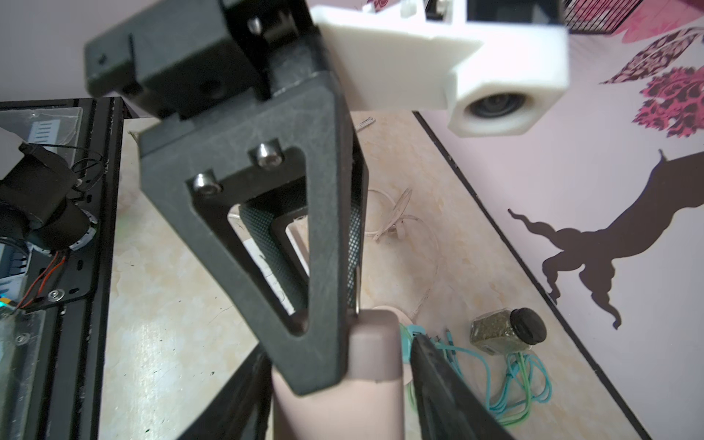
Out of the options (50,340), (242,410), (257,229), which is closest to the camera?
(242,410)

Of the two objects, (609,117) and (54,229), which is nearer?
(54,229)

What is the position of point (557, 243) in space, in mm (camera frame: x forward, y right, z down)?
(491, 431, 64)

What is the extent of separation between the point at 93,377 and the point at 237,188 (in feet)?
1.31

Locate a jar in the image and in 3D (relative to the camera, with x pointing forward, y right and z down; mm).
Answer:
[503, 334], at (350, 230, 168)

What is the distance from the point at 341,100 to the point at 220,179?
41mm

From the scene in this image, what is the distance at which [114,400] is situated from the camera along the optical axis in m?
0.29

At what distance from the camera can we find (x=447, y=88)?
0.09m

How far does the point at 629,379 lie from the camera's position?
42.6cm

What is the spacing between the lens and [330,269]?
68mm

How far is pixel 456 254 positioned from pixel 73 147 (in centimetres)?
74.1

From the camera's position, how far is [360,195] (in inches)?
4.60

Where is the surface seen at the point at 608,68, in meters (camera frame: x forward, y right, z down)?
(0.385, 0.418, -0.206)

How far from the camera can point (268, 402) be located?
8.4 centimetres

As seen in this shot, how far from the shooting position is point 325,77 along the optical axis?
0.221 feet

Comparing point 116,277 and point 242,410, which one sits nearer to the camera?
point 242,410

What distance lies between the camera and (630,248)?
0.40 metres

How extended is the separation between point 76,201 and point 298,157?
52.1cm
